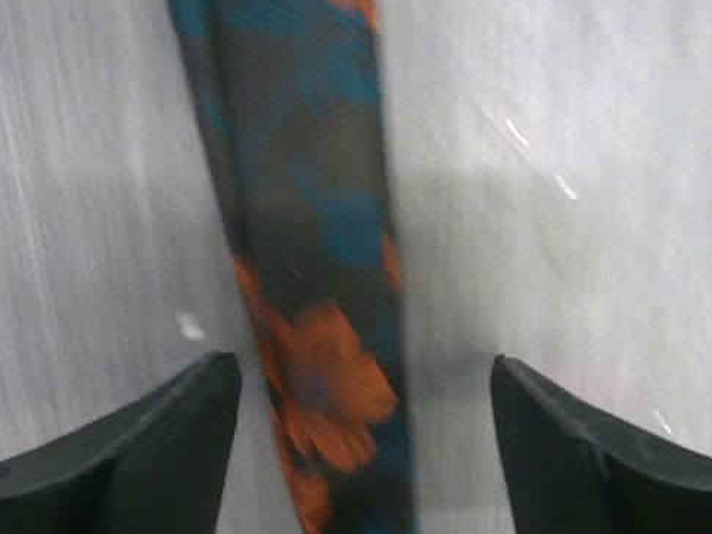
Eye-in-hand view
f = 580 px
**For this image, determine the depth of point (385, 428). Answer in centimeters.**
It's about 14.5 cm away.

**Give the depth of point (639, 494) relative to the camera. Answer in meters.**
0.067 m.

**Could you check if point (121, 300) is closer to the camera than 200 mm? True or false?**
true

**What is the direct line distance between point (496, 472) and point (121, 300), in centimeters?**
Straight line: 11.4 cm.

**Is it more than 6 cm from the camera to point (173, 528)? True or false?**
true

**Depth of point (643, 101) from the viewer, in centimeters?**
Maybe 13.6 cm.

